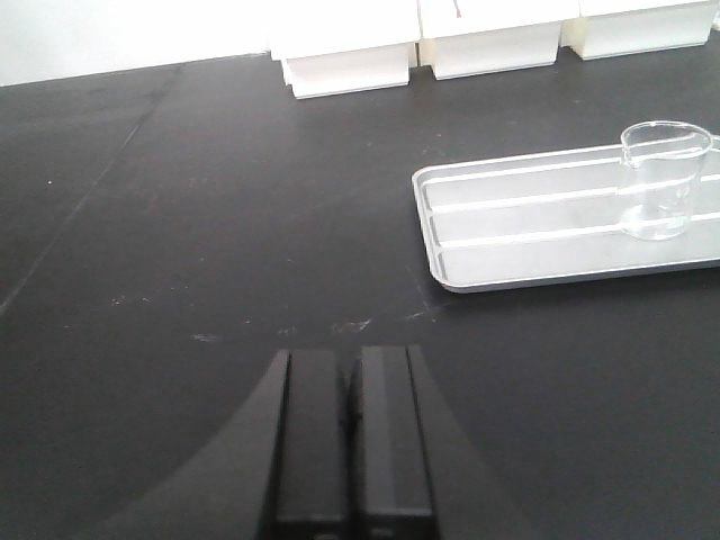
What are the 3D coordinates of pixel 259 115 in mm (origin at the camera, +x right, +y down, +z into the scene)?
(-99, -146, 620)

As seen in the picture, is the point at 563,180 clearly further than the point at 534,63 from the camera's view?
No

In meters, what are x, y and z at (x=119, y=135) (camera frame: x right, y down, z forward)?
(-0.256, -0.124, 0.623)

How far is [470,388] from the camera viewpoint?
282 mm

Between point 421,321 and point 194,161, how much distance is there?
32.0cm

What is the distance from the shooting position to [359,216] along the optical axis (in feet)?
1.395

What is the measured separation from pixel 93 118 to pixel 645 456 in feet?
2.188

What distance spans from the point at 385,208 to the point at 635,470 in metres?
0.247

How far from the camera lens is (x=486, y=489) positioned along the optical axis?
0.075m

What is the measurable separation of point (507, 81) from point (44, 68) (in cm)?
66.2

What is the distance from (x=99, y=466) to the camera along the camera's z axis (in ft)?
0.900

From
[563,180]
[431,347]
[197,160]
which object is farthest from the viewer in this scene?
[197,160]

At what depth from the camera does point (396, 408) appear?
94mm

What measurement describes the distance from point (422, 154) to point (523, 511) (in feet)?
1.065

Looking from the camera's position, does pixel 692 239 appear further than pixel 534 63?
No

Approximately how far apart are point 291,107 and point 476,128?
218 millimetres

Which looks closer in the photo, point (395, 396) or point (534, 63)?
point (395, 396)

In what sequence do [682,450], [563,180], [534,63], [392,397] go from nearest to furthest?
[392,397] < [682,450] < [563,180] < [534,63]

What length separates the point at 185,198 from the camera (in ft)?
1.593

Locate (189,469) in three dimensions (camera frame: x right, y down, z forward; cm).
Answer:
(-2.2, 3.1, 7.6)

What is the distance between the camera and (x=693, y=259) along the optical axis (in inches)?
13.13

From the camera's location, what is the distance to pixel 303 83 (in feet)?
2.033

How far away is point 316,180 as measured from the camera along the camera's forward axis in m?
0.479
